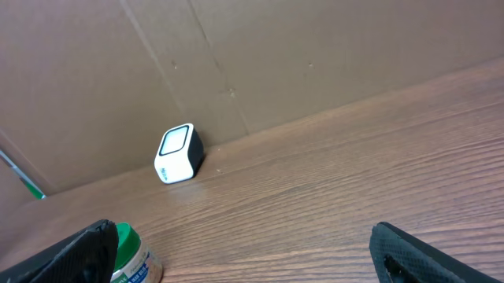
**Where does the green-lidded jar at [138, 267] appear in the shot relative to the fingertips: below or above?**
The green-lidded jar at [138, 267] appears below the fingertips in the shot.

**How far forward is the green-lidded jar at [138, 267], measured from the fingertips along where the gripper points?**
0.145 metres or so.

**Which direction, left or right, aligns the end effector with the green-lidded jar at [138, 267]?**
Confirmed: left.

